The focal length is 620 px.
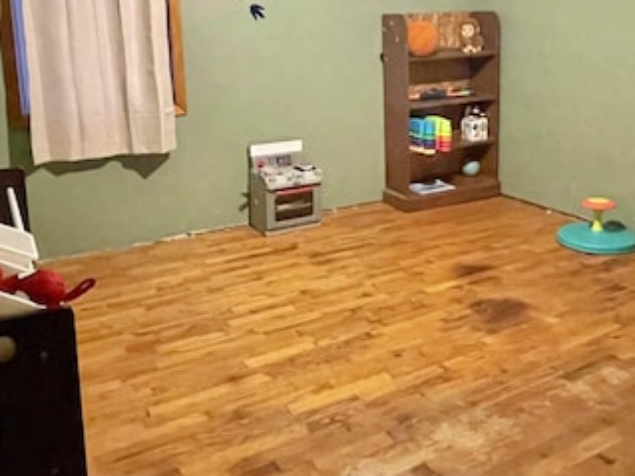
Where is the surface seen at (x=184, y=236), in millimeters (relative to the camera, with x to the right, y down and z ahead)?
(-777, -32, 3747)

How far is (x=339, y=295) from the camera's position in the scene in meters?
2.93

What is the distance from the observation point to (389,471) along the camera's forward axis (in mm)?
1859

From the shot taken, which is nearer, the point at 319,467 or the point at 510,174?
the point at 319,467

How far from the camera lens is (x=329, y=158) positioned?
13.3 ft

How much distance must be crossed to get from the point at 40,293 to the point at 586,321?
2183 mm

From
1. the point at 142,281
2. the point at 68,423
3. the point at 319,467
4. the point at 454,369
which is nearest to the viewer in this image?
the point at 68,423

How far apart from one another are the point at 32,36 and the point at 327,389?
7.28 ft

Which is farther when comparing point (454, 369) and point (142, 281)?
point (142, 281)

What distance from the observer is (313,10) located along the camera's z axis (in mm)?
3718

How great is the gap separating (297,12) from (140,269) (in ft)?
5.76

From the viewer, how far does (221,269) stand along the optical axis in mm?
3274

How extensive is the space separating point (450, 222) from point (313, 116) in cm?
109

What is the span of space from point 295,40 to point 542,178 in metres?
1.85

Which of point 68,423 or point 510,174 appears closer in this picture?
point 68,423

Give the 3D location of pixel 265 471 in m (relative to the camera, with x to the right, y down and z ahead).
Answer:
(-0.14, 0.64, 1.89)

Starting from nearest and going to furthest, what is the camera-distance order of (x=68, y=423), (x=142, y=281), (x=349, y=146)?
(x=68, y=423), (x=142, y=281), (x=349, y=146)

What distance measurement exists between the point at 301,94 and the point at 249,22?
0.55 meters

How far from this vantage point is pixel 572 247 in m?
3.37

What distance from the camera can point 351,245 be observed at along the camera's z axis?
11.6 feet

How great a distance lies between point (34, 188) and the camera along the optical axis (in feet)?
10.9

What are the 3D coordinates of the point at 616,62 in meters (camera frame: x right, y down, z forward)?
(1.71, -1.00, 3.37)

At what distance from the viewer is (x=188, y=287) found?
3.08 metres
